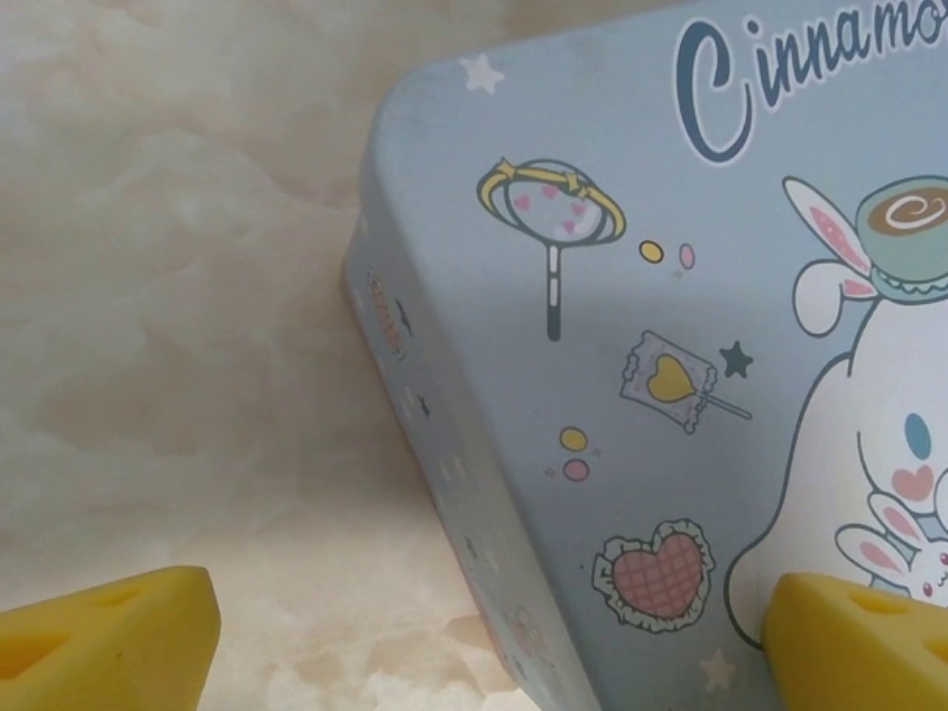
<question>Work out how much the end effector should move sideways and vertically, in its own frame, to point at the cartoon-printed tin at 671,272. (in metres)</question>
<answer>Right 0.026 m, up 0.046 m.</answer>
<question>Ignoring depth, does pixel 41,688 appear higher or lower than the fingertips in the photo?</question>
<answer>Lower.</answer>
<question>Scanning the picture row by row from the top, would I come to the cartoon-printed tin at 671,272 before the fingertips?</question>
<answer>Yes.</answer>
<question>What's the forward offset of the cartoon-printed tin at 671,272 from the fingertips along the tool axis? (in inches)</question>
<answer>0.8 in.</answer>
